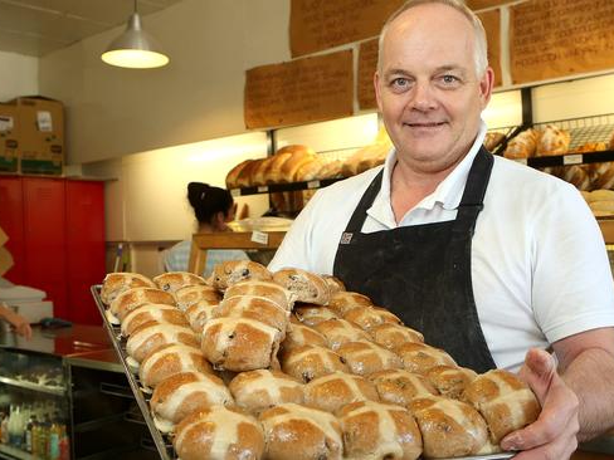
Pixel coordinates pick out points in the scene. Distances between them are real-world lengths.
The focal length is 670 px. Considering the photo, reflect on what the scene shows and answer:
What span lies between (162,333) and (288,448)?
37 cm

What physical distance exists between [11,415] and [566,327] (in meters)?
3.66

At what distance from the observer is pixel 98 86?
6019 millimetres

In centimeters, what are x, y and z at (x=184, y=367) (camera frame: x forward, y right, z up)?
(100, -18, -21)

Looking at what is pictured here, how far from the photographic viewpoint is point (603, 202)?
2.47 m

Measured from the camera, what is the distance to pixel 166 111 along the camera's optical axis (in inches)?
211

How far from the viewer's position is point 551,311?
1195 millimetres

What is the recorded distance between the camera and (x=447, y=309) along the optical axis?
4.24 feet

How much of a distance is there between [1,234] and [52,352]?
7.01 ft

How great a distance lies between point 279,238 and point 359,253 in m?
1.29

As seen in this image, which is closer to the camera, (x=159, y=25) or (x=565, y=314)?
(x=565, y=314)

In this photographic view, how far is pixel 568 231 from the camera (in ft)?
3.97

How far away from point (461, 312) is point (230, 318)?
1.55 ft

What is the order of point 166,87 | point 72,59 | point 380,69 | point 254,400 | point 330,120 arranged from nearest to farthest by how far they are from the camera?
point 254,400
point 380,69
point 330,120
point 166,87
point 72,59

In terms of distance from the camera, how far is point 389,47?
1.34m

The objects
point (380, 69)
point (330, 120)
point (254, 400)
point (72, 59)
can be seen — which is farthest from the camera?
point (72, 59)

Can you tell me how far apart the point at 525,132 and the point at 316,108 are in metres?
1.51

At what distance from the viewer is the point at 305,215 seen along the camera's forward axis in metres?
1.71

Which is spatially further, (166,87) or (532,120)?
(166,87)

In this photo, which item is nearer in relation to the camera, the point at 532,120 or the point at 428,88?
the point at 428,88

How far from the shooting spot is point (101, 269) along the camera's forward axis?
20.8ft

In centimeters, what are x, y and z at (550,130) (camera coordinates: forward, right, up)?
(311, 110, 45)

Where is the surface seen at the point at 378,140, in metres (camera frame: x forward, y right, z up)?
(3.78, 0.40, 0.51)
